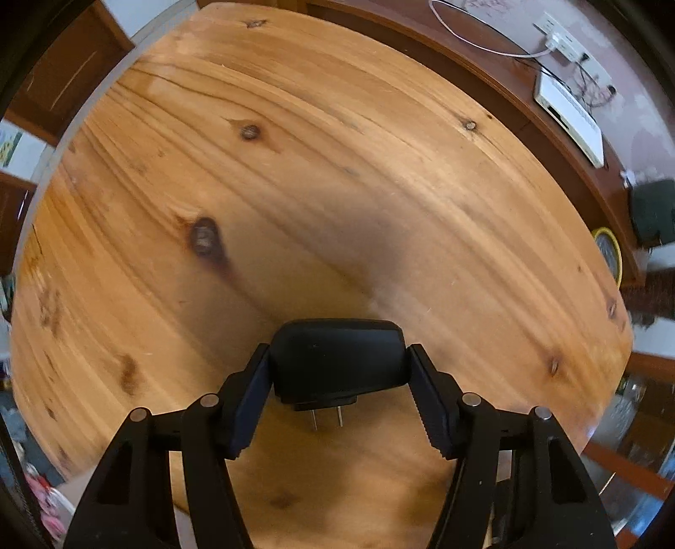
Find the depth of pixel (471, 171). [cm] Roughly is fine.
14cm
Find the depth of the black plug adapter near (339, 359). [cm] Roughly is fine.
10cm
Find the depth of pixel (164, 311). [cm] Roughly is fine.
13cm
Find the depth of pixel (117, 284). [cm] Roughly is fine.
12cm
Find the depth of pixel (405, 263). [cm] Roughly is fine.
13cm
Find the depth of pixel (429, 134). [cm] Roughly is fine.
14cm
